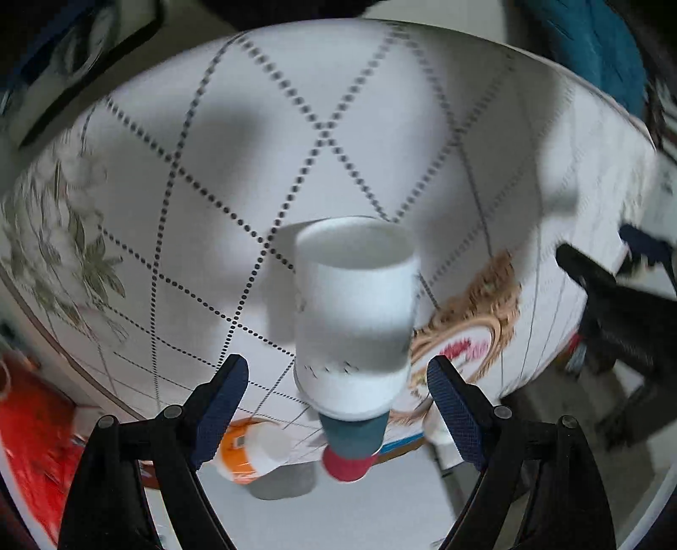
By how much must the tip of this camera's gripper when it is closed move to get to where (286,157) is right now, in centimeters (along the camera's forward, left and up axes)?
(0.0, 2.9, 10.9)

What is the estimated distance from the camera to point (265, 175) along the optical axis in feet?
0.44

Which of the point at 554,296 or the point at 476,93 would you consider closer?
the point at 476,93

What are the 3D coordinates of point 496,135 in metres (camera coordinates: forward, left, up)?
(0.134, -0.112, 0.108)

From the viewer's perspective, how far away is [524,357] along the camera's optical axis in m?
0.46

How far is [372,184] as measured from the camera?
150mm

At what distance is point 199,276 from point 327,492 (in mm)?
1329

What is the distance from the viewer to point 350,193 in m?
0.15

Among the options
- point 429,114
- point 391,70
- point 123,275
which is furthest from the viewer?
point 123,275

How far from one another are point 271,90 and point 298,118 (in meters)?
0.02

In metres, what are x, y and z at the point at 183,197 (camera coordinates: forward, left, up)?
(0.126, 0.090, 0.053)

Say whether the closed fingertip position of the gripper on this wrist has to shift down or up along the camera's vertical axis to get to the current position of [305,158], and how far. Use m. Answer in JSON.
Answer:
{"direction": "up", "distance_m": 0.108}

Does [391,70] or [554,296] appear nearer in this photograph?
[391,70]

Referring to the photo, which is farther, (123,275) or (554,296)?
(554,296)

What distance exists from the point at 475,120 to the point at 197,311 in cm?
24.1

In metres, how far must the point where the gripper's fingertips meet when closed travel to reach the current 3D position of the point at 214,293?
0.10

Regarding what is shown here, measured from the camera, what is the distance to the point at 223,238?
151 mm

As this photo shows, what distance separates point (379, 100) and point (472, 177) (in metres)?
0.09

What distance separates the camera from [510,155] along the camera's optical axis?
0.15m

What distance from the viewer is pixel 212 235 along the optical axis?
0.15 metres

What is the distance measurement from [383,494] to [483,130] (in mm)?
1426

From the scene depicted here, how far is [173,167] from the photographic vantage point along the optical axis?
0.371 feet

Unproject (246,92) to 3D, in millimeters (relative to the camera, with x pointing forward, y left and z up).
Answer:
(98, 46, 99)

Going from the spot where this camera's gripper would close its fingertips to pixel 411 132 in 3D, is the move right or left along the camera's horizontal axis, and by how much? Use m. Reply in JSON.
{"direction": "right", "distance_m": 0.043}

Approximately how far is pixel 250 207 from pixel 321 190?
4.4 cm

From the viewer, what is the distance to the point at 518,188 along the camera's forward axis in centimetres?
16.9

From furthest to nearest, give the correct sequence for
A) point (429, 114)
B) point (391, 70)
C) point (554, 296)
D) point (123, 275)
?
1. point (554, 296)
2. point (123, 275)
3. point (429, 114)
4. point (391, 70)
